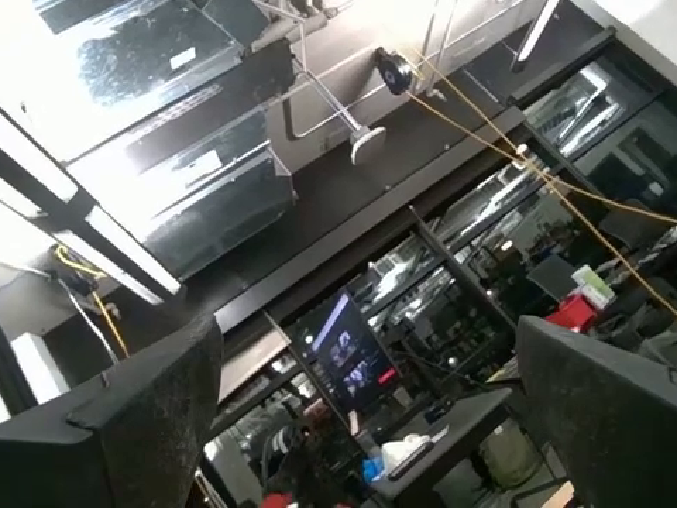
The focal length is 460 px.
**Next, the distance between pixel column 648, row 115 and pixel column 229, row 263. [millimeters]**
4120 millimeters.

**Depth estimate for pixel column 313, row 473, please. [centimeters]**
74.9 centimeters.

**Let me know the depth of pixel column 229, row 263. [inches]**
140.5 inches.

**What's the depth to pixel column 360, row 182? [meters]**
3.749 meters.

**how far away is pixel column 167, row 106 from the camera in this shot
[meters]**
2.139 meters.

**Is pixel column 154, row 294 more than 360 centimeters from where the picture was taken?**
No.

